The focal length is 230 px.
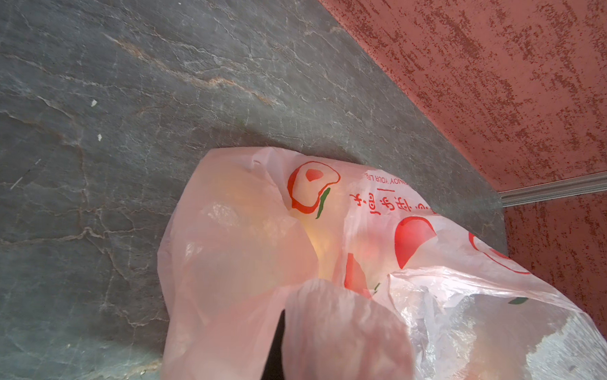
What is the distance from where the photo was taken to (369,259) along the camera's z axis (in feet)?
0.643

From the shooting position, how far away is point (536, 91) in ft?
1.563

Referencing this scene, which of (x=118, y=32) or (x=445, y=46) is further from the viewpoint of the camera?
(x=445, y=46)

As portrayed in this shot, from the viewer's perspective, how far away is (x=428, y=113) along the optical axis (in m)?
0.564

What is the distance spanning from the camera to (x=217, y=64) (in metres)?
0.265

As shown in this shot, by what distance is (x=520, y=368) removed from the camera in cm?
18.9

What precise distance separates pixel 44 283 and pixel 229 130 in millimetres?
187

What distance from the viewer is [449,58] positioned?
1.521 ft

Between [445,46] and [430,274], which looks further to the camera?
[445,46]

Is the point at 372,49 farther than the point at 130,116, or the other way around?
the point at 372,49

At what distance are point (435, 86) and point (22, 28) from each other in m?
0.626

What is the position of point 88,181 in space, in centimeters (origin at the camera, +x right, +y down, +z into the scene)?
(-17.1, -0.6, 17.4)

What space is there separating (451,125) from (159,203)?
2.138 feet

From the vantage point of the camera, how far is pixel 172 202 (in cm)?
20.5

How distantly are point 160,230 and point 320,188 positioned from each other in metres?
0.147

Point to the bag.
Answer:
(252, 253)

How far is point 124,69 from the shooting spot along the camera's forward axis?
0.207m

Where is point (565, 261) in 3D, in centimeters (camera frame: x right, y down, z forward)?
(65.8, 16.9, 60.9)
